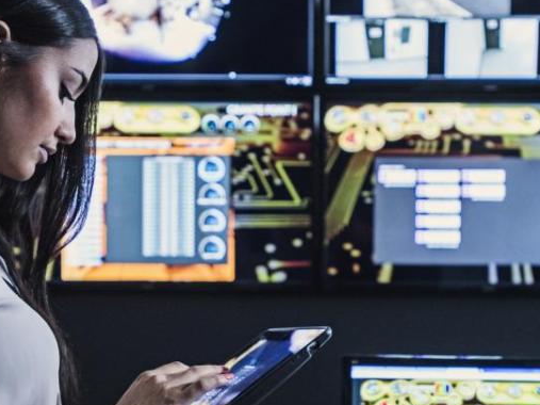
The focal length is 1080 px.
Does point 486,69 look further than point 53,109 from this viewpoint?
Yes

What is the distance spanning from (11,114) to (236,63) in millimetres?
1373

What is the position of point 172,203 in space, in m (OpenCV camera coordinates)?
(-0.23, 0.00, 2.57)

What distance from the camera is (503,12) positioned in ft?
8.21

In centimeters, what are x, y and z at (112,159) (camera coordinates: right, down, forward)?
(-37, -10, 258)

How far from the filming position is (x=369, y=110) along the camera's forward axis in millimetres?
2534

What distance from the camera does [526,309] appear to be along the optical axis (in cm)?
256

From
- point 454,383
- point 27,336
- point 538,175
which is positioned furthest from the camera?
point 538,175

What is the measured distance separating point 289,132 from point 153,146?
32 cm

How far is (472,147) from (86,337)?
3.38 feet

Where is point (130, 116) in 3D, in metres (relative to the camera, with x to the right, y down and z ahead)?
(-0.33, -0.20, 2.58)

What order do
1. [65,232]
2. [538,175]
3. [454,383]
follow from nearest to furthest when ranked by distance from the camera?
[65,232]
[454,383]
[538,175]

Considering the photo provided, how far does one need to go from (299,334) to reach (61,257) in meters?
1.10

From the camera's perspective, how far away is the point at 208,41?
2.56 m

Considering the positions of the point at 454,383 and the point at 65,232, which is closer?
the point at 65,232

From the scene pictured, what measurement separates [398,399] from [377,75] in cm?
83

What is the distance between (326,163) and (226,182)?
242 mm

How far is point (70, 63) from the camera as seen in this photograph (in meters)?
1.26

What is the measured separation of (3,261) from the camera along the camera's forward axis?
1.36 metres

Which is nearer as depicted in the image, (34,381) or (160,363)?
(34,381)

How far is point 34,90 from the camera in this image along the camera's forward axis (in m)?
1.22

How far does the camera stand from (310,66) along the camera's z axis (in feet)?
8.34

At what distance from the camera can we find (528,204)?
2.51 metres
